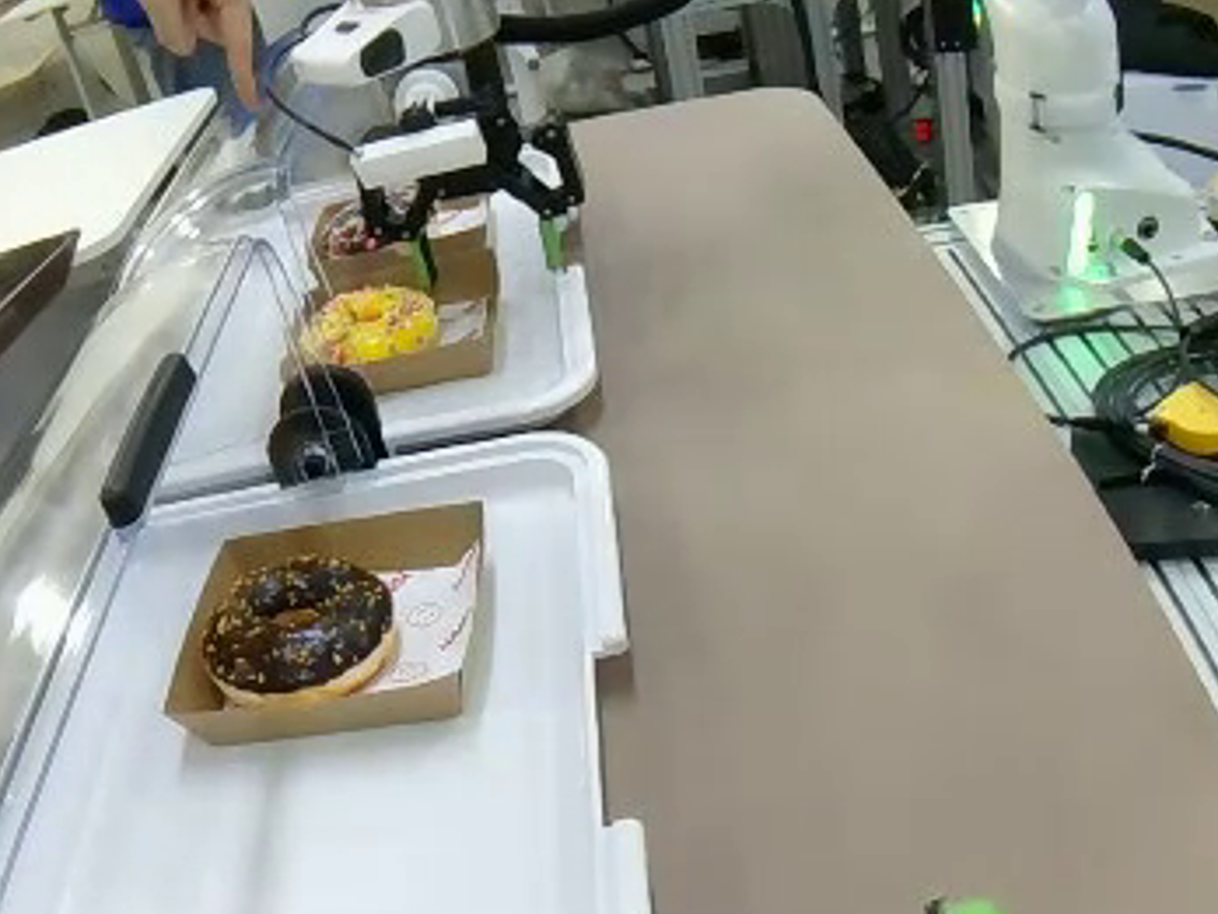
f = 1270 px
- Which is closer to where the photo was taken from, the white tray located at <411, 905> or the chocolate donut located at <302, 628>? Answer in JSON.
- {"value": "white tray"}
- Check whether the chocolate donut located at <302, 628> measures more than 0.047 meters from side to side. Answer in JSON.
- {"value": true}
